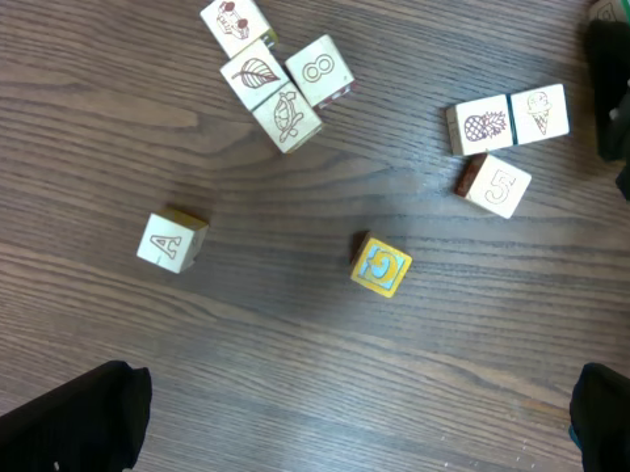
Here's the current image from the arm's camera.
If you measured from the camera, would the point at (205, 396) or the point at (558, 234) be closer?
the point at (558, 234)

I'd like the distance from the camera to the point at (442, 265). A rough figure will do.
29 cm

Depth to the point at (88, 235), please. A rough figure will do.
31 cm

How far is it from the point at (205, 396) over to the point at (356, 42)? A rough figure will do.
27 cm

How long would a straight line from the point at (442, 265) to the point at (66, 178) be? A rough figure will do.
27 cm

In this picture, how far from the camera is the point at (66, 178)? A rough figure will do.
31 cm

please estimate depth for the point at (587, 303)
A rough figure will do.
28 cm

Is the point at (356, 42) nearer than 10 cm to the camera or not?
no

